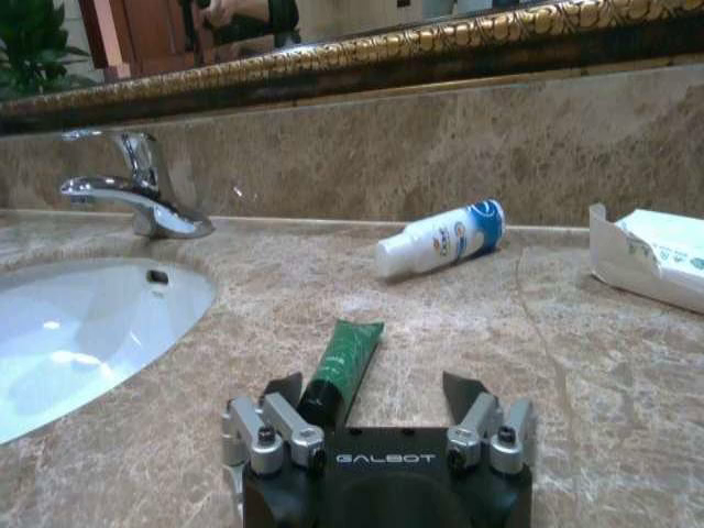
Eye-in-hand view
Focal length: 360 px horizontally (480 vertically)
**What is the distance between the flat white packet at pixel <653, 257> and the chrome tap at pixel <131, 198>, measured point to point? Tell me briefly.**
Estimated: 58.4 cm.

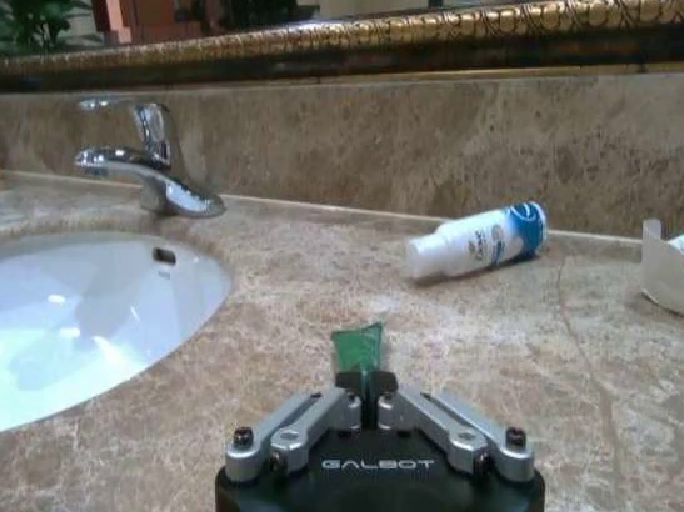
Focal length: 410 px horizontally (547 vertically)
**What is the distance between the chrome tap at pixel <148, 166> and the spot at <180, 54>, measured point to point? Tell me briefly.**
Estimated: 16.0 cm.

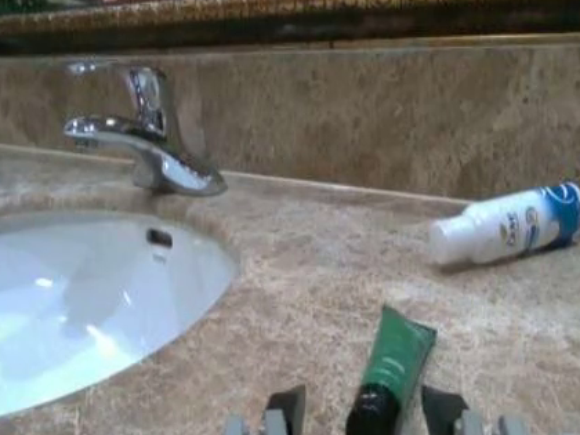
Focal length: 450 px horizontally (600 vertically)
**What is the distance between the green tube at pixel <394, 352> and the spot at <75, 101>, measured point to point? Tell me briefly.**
Estimated: 75.7 cm.

